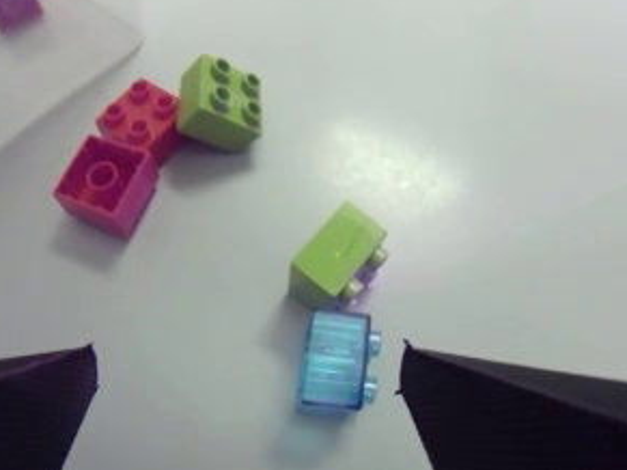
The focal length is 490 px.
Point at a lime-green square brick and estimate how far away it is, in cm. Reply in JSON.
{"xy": [220, 89], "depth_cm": 19.3}
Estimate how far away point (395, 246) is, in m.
0.196
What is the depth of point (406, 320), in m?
0.182
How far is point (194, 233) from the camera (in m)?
0.202
